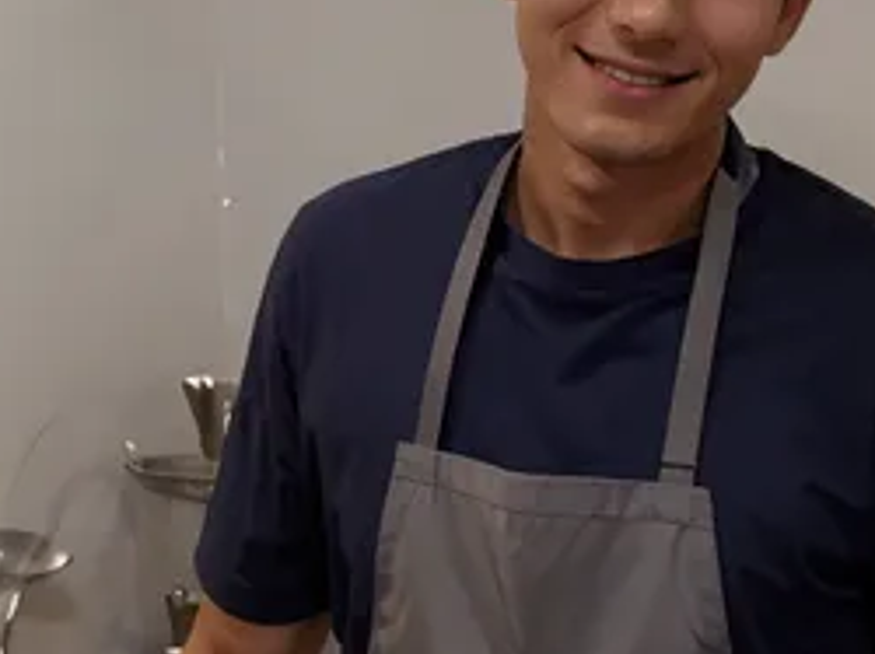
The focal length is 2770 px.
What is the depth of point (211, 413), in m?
2.78
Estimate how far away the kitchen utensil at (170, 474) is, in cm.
279.9
